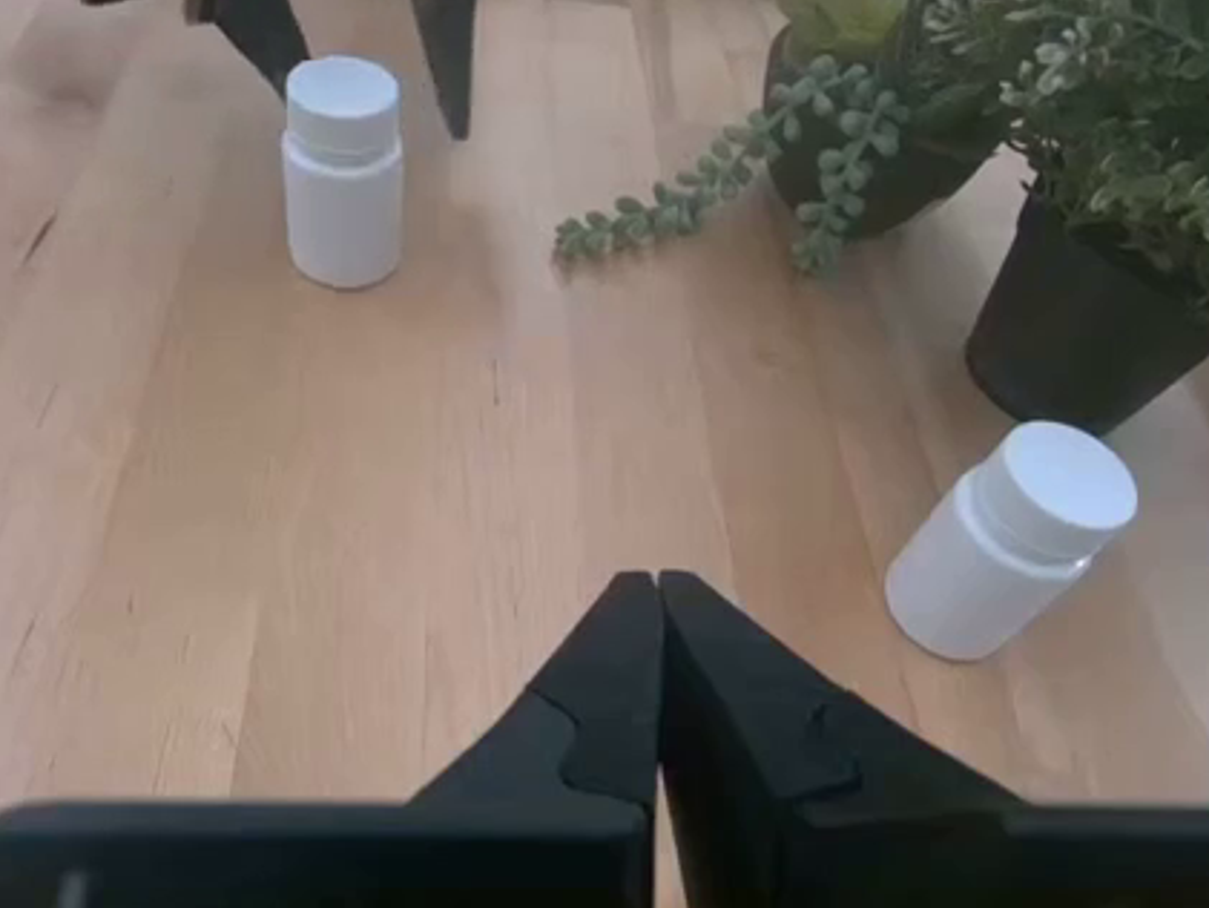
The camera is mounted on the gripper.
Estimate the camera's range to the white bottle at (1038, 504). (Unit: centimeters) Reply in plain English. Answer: In camera coordinates, the white bottle at (1038, 504) has a depth of 23.5 cm.
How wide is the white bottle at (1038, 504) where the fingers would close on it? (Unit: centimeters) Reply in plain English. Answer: To fit around the white bottle at (1038, 504), the fingers should spread 4.0 cm.
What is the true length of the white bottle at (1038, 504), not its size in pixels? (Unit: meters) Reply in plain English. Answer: The estimated length of the white bottle at (1038, 504) is 0.077 m.
